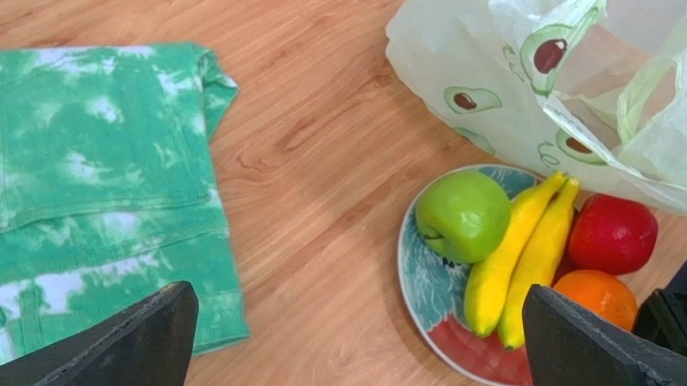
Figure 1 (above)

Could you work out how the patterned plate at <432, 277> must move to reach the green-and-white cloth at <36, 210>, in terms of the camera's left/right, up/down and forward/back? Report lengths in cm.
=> left by 31.4, then up by 5.8, then back by 8.5
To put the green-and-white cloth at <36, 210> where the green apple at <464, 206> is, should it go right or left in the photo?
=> right
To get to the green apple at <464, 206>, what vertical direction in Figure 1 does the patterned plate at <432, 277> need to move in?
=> up
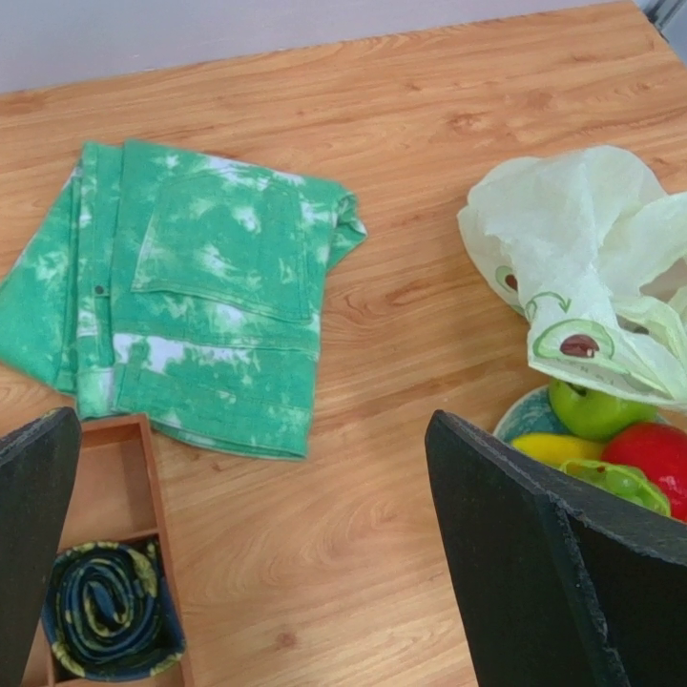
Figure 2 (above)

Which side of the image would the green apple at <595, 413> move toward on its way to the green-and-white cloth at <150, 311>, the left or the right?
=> left
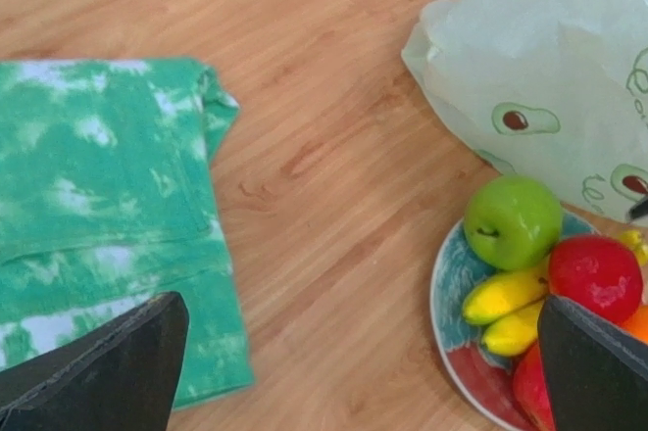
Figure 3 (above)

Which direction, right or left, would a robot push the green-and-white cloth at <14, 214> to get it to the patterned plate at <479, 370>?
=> right
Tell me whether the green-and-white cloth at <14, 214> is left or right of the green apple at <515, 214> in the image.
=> left
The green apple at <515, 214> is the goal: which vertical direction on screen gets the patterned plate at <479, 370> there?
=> up
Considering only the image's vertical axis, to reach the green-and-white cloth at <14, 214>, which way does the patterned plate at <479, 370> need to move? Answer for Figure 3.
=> up
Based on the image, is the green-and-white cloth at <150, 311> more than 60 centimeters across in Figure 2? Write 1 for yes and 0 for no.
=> 0
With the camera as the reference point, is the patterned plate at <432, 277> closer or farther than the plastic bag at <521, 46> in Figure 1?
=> farther
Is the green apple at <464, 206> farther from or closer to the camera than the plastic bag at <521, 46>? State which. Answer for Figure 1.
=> farther
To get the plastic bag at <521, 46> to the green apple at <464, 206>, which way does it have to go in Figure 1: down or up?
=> down
